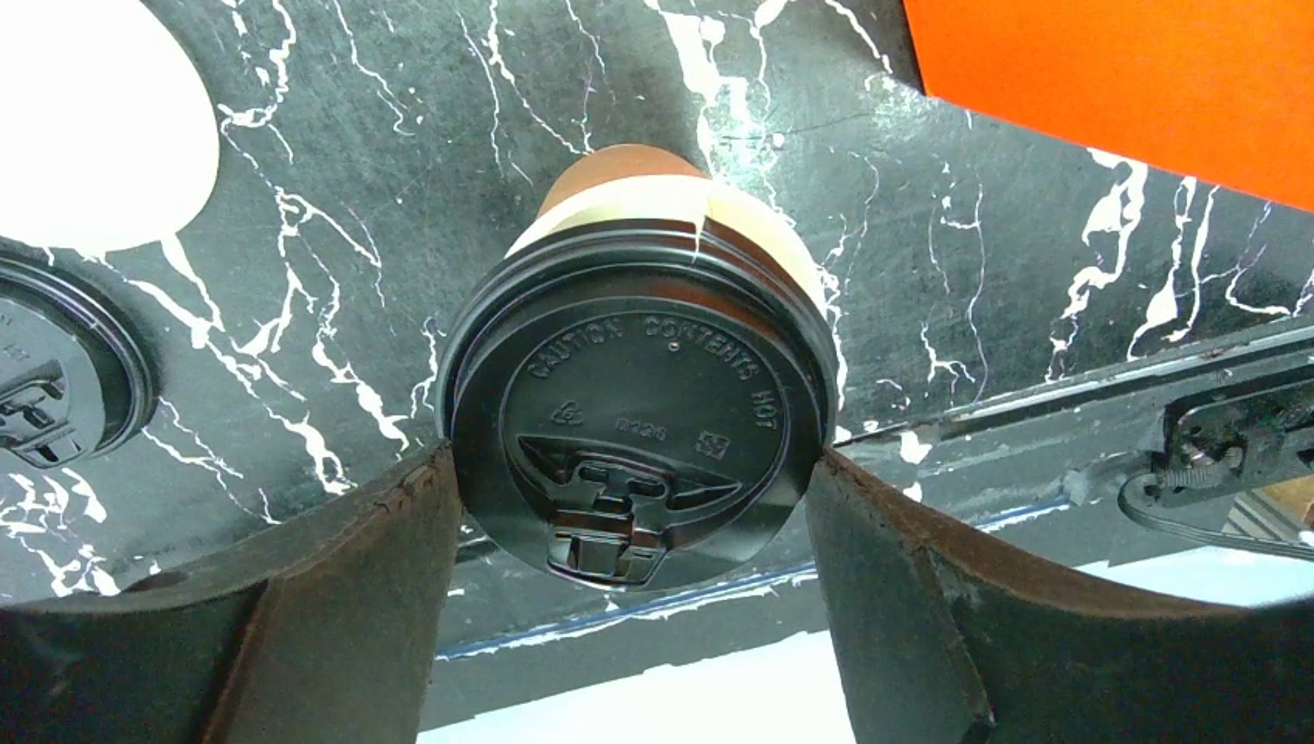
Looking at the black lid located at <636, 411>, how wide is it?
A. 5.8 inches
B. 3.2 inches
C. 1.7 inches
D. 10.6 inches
B
